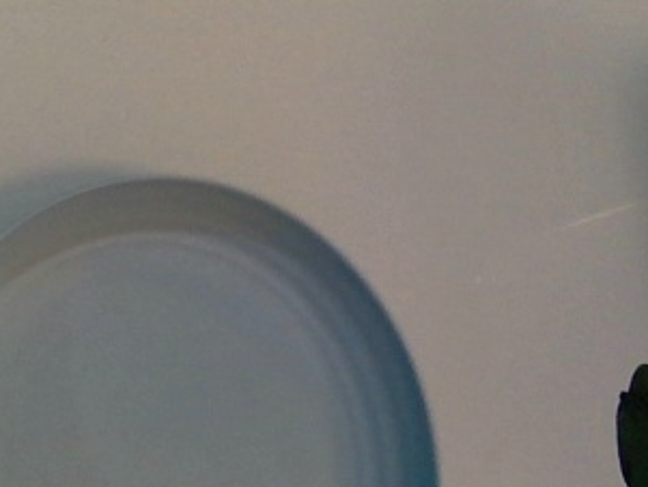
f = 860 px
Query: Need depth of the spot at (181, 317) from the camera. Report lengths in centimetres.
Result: I'd say 31.2 centimetres.
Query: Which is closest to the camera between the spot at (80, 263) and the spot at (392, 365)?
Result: The closer one is the spot at (80, 263).
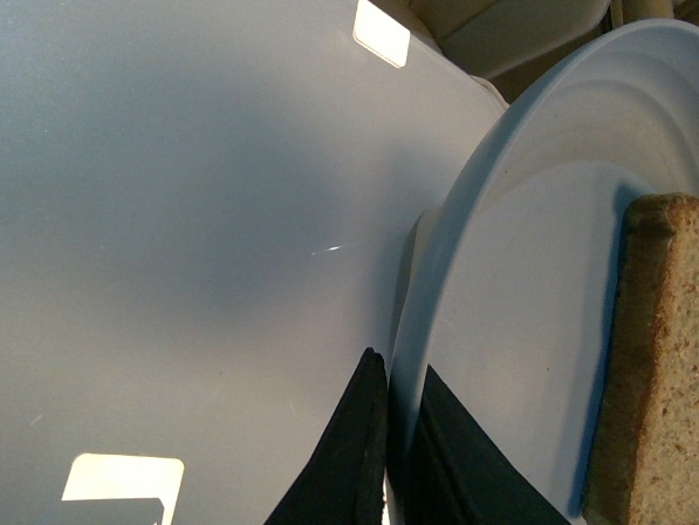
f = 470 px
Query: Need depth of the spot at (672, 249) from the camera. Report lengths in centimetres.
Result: I'd say 14.5 centimetres.
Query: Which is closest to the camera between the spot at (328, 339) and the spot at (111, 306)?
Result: The closer one is the spot at (111, 306).
